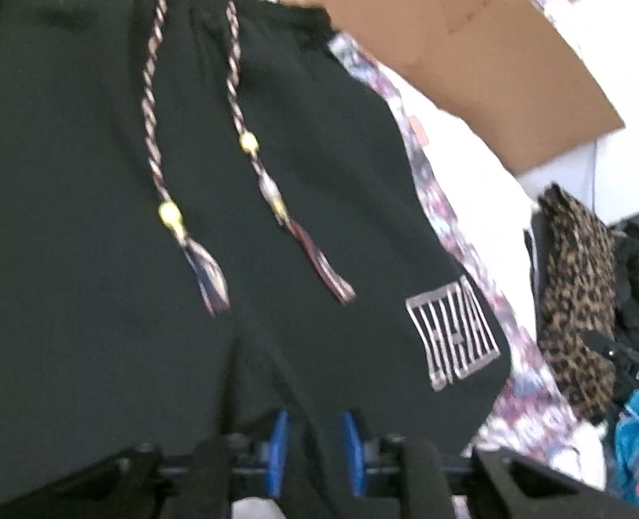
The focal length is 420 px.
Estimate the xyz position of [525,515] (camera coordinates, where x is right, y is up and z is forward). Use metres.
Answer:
(0.037, -0.044, 0.057)

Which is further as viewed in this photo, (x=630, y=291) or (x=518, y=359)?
(x=630, y=291)

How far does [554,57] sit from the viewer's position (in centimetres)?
43.6

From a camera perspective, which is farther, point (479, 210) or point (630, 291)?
point (630, 291)

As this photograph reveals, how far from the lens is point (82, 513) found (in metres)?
0.055

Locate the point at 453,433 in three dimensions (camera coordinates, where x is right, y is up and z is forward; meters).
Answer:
(0.111, -0.139, 0.305)

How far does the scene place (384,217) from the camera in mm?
342

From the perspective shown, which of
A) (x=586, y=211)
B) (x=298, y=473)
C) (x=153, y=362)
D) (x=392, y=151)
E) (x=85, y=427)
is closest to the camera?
(x=85, y=427)

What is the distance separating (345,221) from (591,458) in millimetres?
523

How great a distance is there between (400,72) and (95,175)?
1.572ft

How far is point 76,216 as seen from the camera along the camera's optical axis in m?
0.203

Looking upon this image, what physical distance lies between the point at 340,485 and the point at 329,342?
0.093m

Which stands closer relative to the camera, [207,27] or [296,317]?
[296,317]

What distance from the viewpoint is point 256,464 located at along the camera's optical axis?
3.56 inches

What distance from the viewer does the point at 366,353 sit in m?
0.278

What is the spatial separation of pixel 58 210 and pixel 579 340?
562 mm

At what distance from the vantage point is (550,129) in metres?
0.525

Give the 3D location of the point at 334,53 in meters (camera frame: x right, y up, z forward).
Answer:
(0.015, 0.209, 0.383)

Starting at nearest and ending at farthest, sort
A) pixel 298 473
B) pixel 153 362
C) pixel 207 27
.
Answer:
pixel 153 362, pixel 298 473, pixel 207 27

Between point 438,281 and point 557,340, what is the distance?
23.0cm

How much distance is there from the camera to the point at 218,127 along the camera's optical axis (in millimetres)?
281

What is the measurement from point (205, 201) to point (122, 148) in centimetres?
6.4

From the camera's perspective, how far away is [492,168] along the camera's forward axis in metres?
0.546
